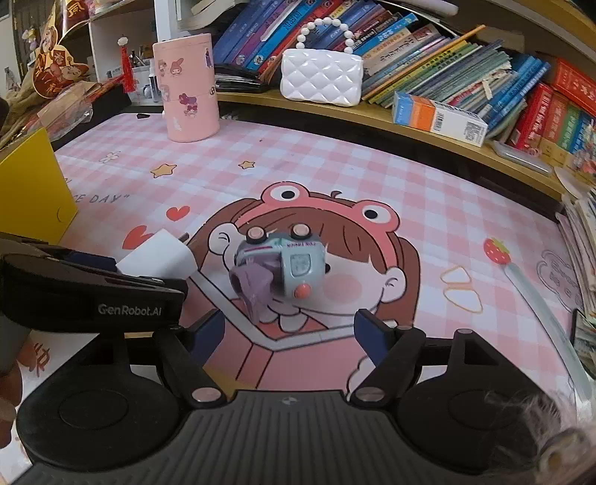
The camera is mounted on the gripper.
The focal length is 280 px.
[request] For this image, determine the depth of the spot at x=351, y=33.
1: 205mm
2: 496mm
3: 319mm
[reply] 3
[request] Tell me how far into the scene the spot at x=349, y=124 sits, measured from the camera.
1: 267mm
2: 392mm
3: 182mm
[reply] 2
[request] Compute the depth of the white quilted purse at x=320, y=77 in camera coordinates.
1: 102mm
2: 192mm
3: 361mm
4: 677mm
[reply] 3
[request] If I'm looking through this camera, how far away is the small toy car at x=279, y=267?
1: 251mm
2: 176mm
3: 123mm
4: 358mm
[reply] 2
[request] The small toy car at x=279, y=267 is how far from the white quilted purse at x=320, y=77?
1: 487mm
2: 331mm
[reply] 2
